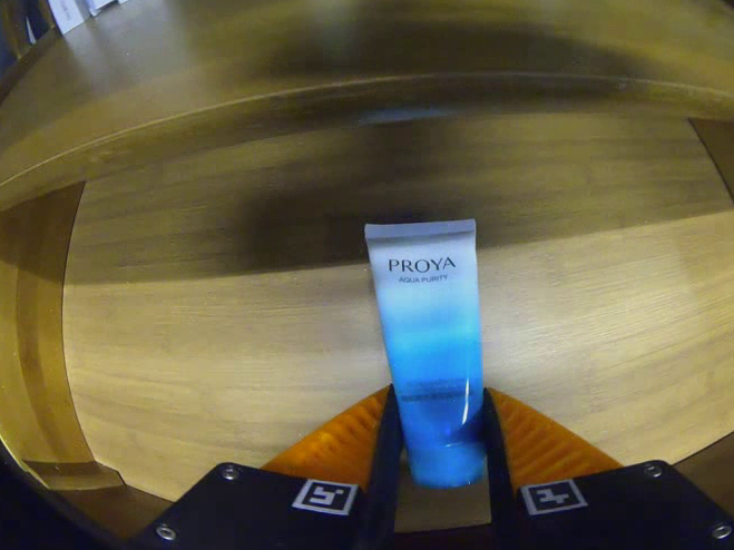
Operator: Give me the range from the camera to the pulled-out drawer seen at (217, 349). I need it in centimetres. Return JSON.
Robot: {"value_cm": 17.6}
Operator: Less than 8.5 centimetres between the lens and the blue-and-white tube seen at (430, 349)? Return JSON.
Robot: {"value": false}
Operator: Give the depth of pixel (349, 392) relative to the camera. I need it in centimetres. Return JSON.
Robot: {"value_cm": 16.3}
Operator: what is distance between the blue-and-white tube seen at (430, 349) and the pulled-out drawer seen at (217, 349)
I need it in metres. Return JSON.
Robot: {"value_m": 0.114}
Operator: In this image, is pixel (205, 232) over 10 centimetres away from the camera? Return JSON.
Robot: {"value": true}
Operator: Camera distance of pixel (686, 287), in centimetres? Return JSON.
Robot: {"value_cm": 15.0}
